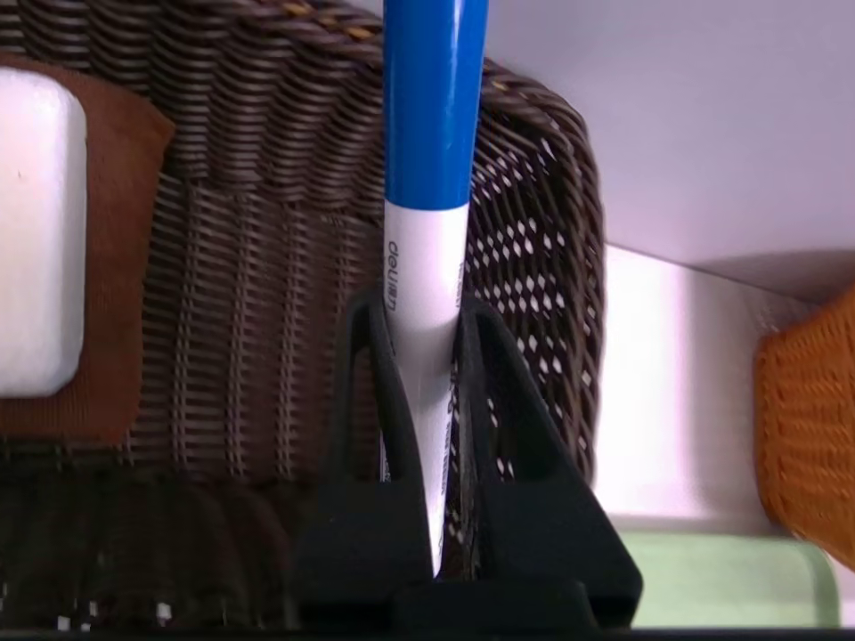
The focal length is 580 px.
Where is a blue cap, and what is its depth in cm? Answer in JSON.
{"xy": [432, 28], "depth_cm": 8.7}
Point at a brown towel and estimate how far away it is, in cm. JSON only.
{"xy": [87, 415], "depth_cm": 17.2}
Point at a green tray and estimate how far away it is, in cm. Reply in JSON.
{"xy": [725, 581], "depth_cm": 34.7}
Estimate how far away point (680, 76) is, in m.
0.203
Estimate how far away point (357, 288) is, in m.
0.275
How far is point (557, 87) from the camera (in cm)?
21.3
